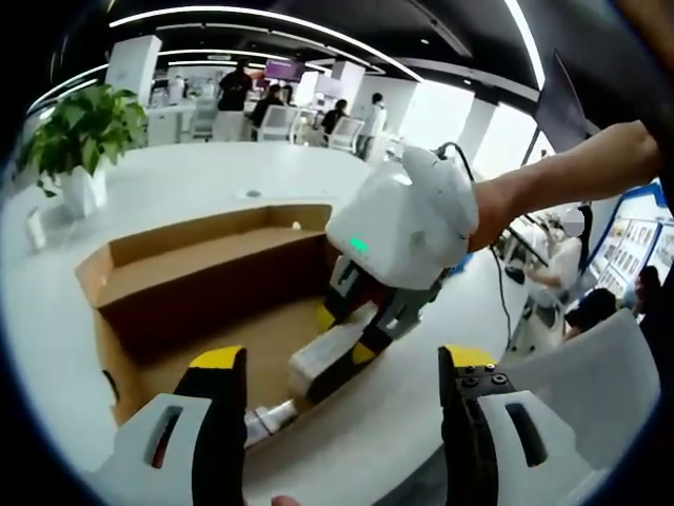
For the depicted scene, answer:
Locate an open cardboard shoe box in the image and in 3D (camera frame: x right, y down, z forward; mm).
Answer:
[200,276], at (-137, 24, 180)

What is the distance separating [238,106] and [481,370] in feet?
10.01

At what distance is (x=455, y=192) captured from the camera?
0.279 feet

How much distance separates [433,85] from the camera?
388.5 cm

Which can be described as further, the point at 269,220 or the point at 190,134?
the point at 190,134

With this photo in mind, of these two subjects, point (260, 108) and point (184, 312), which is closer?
point (184, 312)

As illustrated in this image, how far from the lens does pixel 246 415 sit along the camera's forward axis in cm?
14.0

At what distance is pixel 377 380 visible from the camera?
235 millimetres

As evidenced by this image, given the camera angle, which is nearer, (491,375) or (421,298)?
(491,375)

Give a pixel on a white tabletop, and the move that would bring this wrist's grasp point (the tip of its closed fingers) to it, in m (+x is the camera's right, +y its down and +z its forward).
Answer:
(179, 190), offset (-0.403, -0.201, 0.298)

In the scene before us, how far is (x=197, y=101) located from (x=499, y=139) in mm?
5196

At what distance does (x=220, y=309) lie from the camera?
21.9cm

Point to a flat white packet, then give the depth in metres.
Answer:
(326, 353), 0.186 metres

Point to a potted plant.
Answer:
(79, 132)

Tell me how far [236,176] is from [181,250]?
0.37 meters

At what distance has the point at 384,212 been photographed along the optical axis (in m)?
0.11

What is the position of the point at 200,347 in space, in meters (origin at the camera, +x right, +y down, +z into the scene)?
(-0.159, 0.106, 0.192)

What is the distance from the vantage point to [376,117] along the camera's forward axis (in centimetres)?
311.7

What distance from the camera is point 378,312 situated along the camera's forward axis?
183mm

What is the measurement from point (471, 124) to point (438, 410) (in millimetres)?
5117

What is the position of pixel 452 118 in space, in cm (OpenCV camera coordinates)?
(236.2, -291.4, 383.7)
